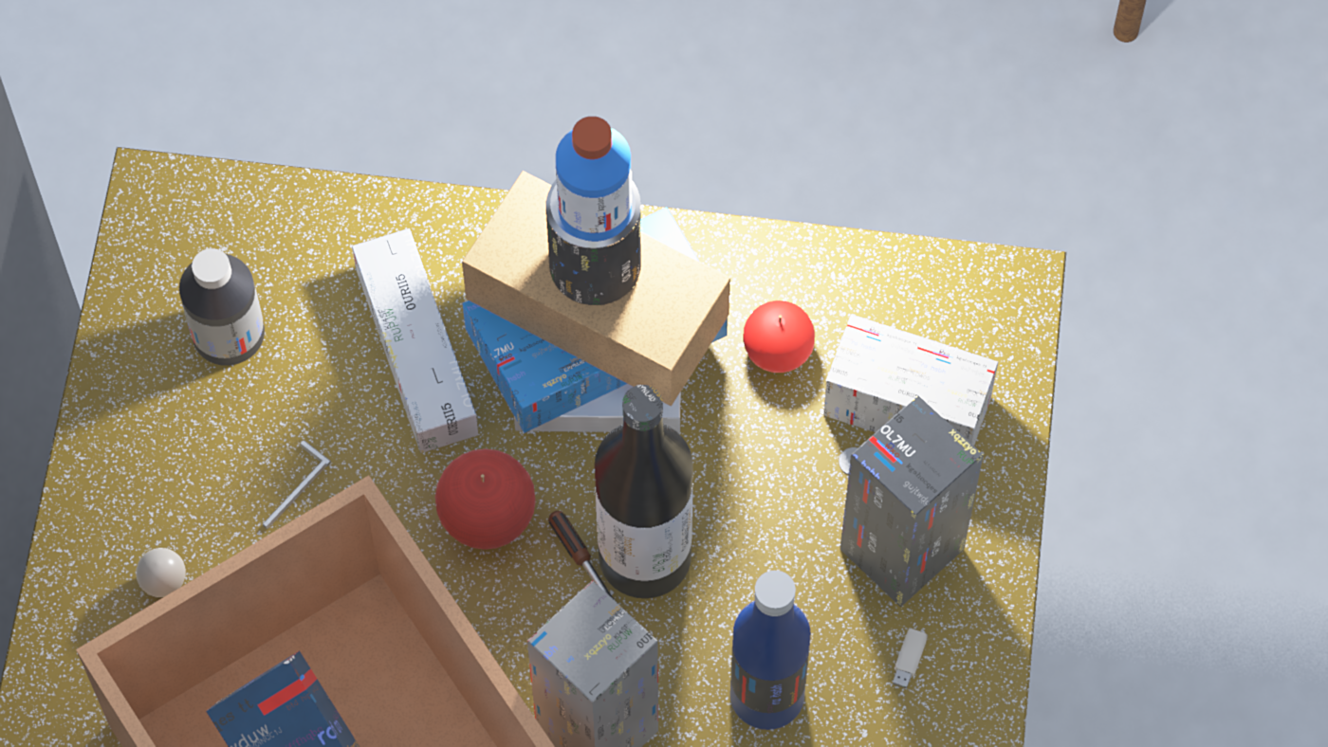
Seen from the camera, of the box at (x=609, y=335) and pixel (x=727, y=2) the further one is pixel (x=727, y=2).
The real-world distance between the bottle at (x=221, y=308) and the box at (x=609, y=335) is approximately 33 centimetres.
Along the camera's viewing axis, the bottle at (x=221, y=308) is 288 centimetres out.
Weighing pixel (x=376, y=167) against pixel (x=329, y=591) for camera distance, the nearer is pixel (x=329, y=591).
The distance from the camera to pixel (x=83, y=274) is 372 centimetres.
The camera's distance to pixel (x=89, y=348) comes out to 297 centimetres.
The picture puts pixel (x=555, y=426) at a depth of 293 centimetres.
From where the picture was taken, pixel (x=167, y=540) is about 290 centimetres away.
